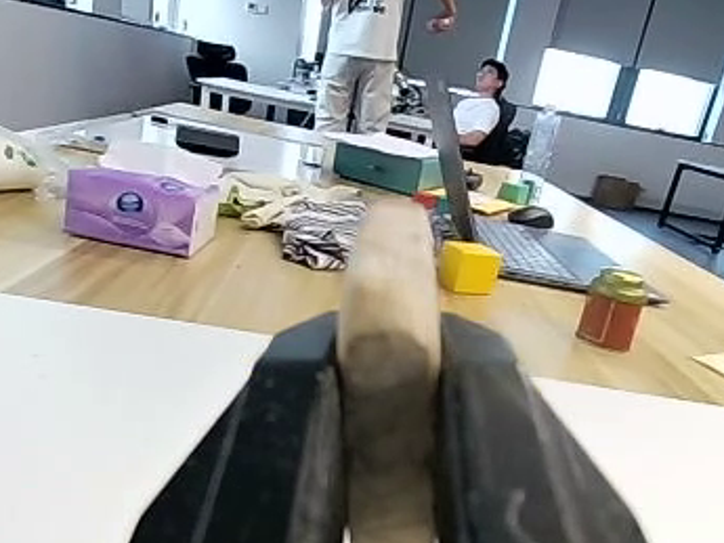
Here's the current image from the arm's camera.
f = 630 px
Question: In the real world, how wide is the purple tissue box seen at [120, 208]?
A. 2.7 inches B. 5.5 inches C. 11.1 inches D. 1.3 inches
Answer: A.

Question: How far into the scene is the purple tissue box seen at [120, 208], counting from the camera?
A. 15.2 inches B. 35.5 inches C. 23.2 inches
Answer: C.

